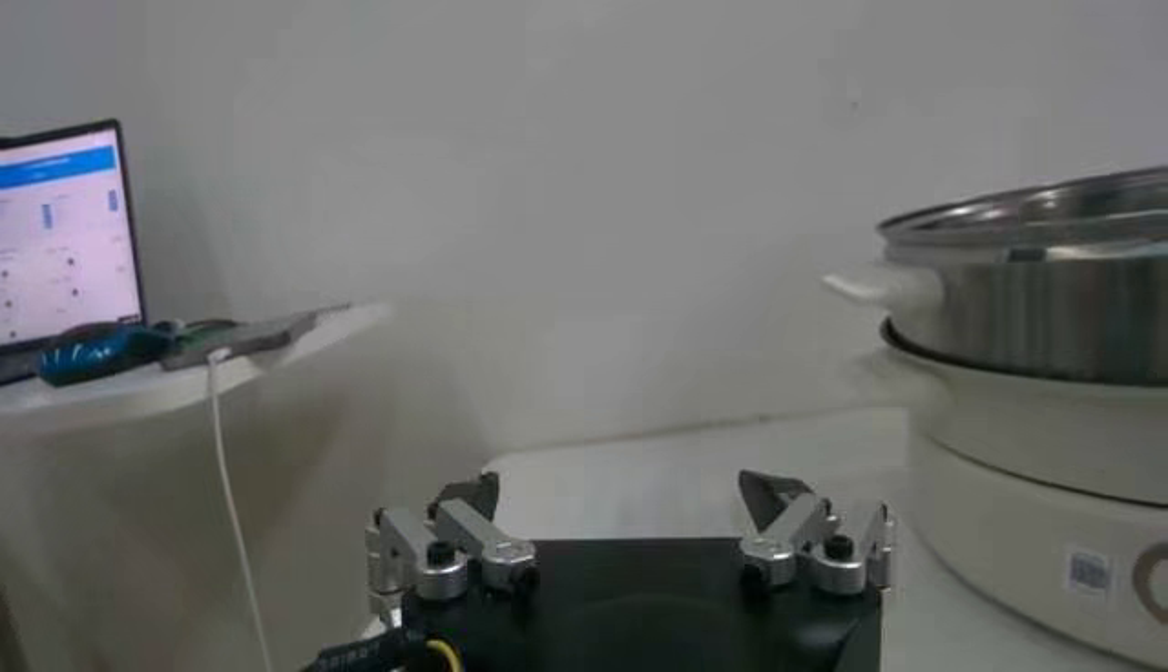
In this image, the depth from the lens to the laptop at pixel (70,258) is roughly 64 centimetres.
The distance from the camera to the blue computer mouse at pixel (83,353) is 41 centimetres.
